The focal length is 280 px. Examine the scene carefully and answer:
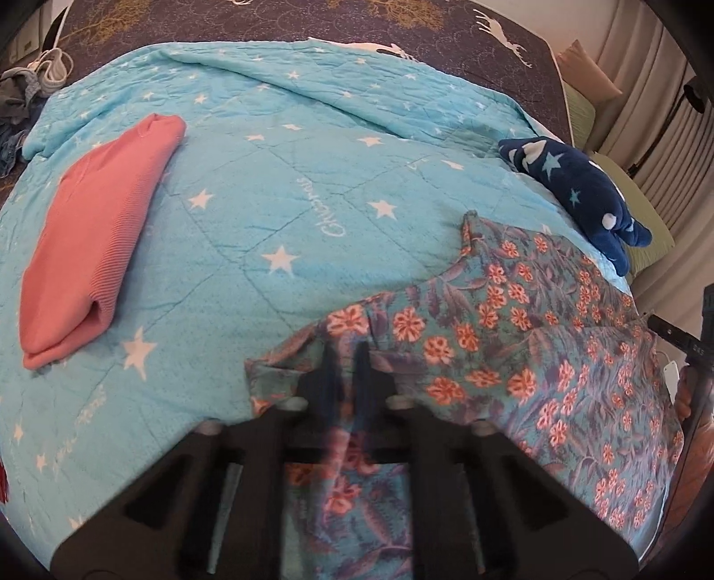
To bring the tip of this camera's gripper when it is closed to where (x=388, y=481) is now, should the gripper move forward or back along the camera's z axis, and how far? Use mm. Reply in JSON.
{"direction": "back", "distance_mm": 40}

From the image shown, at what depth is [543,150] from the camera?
0.361m

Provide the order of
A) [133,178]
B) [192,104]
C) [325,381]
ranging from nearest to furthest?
[325,381]
[133,178]
[192,104]

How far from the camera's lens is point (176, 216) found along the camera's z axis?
170mm

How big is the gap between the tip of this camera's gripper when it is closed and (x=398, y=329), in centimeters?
3.1

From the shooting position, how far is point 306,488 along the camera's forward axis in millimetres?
86

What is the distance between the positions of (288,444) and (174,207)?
189mm

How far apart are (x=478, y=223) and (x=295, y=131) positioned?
208mm

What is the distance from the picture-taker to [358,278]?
0.161 metres

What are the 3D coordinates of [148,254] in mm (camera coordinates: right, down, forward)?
(-133, -19, 150)

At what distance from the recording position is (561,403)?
4.45 inches

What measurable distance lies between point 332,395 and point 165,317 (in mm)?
104

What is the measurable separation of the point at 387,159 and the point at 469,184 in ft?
0.297

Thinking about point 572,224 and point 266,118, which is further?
point 266,118

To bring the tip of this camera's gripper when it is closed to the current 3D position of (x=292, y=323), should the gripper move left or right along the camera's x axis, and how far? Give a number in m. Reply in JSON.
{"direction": "left", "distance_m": 0.027}

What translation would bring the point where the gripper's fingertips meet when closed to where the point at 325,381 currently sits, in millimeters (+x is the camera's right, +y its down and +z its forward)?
(-7, 1, -36)

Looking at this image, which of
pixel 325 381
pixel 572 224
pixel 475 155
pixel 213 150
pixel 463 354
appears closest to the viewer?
pixel 325 381

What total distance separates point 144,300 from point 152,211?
8.4cm

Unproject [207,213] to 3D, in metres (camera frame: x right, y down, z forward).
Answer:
(-0.098, -0.050, 0.173)

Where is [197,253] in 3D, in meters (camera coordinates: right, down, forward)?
(-0.093, -0.019, 0.154)

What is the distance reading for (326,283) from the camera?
0.155 meters

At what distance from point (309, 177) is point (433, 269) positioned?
12.1 cm

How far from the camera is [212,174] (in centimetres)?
19.9

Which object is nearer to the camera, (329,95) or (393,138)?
(393,138)

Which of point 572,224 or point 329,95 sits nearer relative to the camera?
point 572,224

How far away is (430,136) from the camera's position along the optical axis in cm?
47.0

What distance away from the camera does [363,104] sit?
0.430 m
